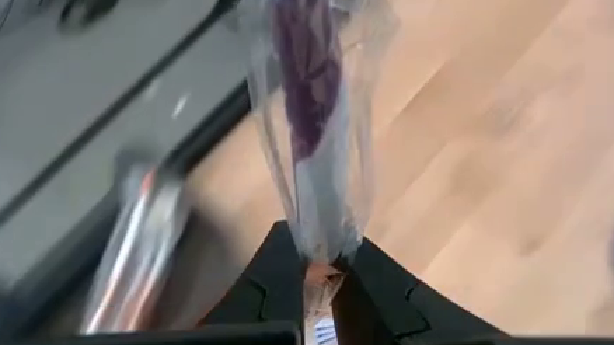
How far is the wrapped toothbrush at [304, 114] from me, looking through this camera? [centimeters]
It's 9.6 centimeters away.

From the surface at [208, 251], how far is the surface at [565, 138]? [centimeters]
Approximately 28.2 centimeters.

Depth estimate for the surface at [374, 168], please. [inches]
Roughly 14.3 inches.

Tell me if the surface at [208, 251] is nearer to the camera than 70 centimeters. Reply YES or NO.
YES

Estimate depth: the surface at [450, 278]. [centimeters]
Roughly 31.5 centimeters from the viewpoint.

